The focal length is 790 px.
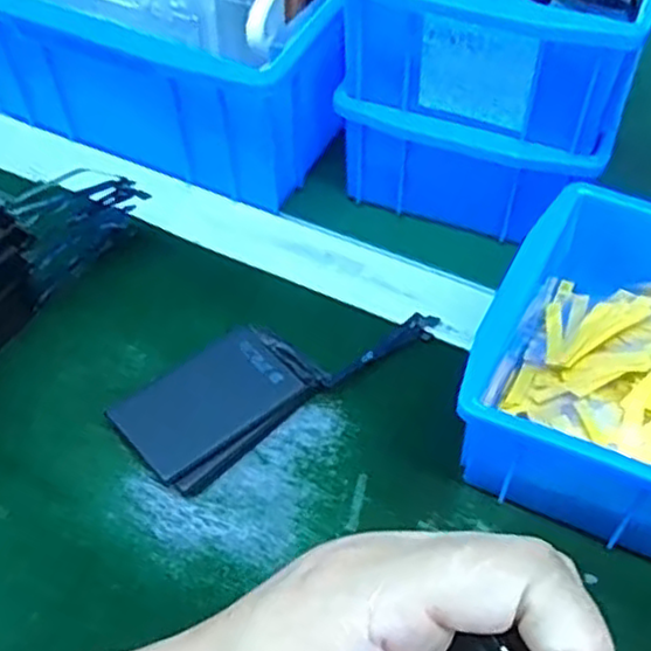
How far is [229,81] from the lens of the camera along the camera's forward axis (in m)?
0.395

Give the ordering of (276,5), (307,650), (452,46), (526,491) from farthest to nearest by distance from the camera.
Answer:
(276,5), (452,46), (526,491), (307,650)

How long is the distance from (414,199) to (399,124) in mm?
42

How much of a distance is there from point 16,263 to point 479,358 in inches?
8.24

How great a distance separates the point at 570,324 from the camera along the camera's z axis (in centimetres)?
35.6

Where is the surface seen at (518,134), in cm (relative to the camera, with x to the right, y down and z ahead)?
(8.8, -8.3, 38.5)

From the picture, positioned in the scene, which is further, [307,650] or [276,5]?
[276,5]

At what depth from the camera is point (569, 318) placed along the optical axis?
35.9 centimetres

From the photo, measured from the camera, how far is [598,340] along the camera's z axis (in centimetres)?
34.6

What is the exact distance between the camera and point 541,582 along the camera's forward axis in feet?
0.491

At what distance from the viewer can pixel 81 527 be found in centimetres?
32.1

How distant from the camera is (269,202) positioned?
0.442 m

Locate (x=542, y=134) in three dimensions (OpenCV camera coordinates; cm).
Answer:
(9.8, -8.2, 37.9)

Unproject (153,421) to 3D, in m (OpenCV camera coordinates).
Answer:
(-0.074, 0.043, 0.341)

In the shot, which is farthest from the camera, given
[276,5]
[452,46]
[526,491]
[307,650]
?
[276,5]

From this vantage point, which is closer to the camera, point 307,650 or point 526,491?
point 307,650

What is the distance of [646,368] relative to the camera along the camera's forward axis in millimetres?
332

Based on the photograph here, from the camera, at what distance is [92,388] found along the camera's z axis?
0.375 metres

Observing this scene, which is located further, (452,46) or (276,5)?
(276,5)

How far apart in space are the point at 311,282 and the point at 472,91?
0.112 metres

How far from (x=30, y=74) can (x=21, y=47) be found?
17mm

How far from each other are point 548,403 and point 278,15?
250mm
